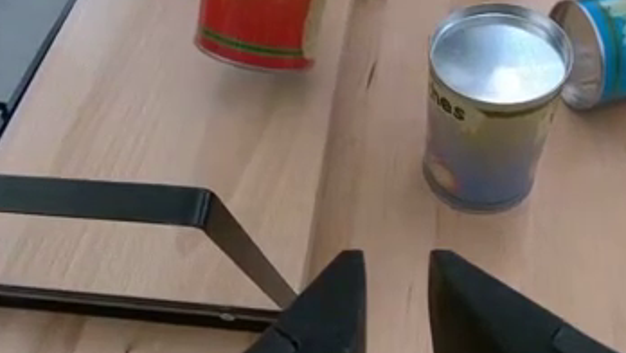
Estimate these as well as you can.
**To grasp the blue-labelled can near (499,44), what opening width is needed (centimetres)? Format: JSON**
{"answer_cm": 6.0}

**Check the length of the blue-labelled can near (499,44). Report lengths in centimetres. Format: JSON**
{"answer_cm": 11.5}

**Camera distance of the blue-labelled can near (499,44) (centimetres)? Format: JSON**
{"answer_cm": 28.4}

